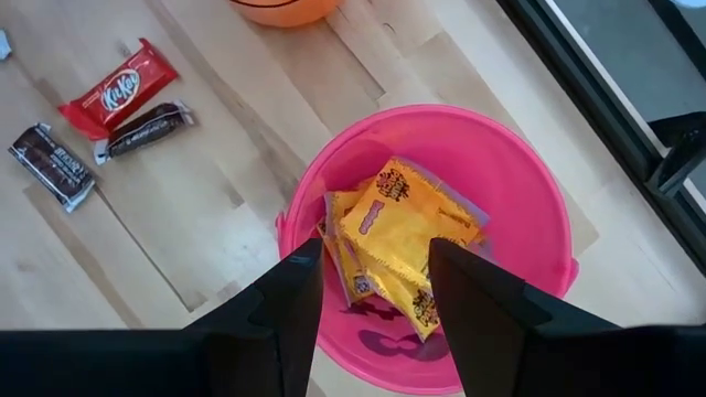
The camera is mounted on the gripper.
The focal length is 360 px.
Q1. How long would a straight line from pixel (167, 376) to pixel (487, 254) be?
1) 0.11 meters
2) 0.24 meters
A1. 2) 0.24 meters

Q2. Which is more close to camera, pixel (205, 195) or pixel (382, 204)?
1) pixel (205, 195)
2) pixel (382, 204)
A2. 2) pixel (382, 204)

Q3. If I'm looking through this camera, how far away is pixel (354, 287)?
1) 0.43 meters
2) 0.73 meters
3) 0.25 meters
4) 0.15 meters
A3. 3) 0.25 meters

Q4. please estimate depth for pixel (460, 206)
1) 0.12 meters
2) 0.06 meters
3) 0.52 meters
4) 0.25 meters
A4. 4) 0.25 meters

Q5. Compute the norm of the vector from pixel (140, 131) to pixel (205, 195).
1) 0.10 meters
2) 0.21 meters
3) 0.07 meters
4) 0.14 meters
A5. 3) 0.07 meters

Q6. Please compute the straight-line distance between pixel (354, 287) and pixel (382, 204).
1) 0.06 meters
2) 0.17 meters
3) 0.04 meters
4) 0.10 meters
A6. 1) 0.06 meters

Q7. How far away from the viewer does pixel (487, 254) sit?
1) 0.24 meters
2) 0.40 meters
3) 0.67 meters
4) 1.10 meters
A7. 1) 0.24 meters

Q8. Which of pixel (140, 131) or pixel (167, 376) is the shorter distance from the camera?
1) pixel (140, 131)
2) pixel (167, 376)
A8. 2) pixel (167, 376)

